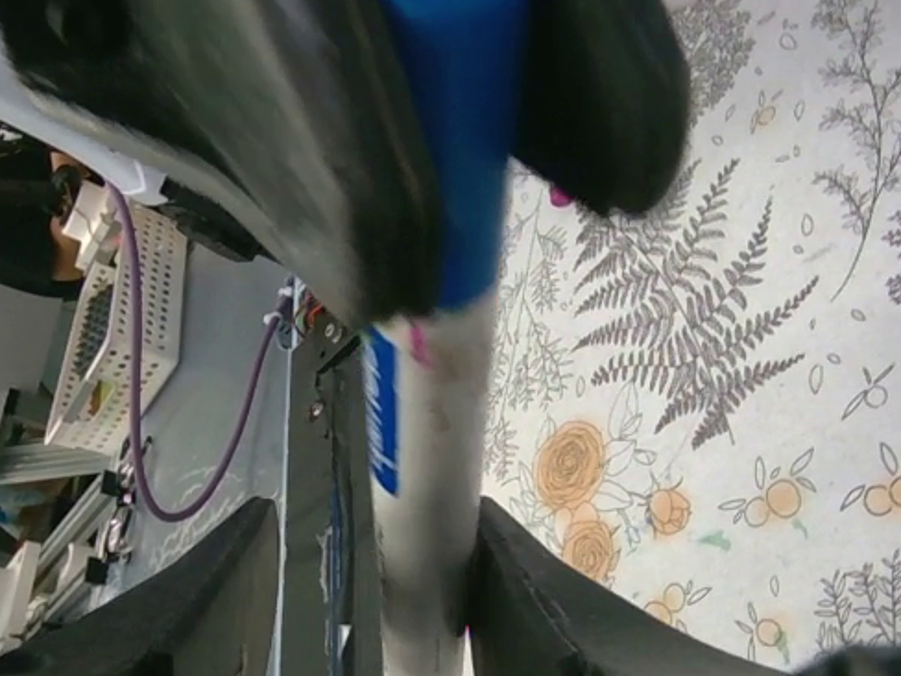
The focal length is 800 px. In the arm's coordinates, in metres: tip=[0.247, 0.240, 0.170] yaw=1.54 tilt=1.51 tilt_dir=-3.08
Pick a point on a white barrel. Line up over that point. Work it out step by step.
White barrel: pixel (432, 495)
Going straight down, the gripper lands at: (835, 657)
Error right in the picture ≈ 0.041 m (measured in the arm's xy plane; from this camera angle, the point appears left of the landing spot)
Error up in the picture ≈ -0.020 m (measured in the arm's xy plane; from this camera angle, the point appears above the landing spot)
Picture right, in the arm's axes = (cos(yaw), sin(yaw)) = (cos(1.54), sin(1.54)) = (0.031, 1.000)
Picture up, in the arm's axes = (-sin(yaw), cos(yaw)) = (-1.000, 0.031)
Move = error right * picture right + error up * picture up = 0.041 * (0.031, 1.000) + (-0.020) * (-1.000, 0.031) = (0.021, 0.040) m
Target = tip + move = (0.247, 0.240) + (0.021, 0.040) = (0.268, 0.280) m
Distance to move = sqrt(0.021^2 + 0.040^2) = 0.045 m
Lined up already (within 0.02 m)? 0.045 >= 0.02, so no
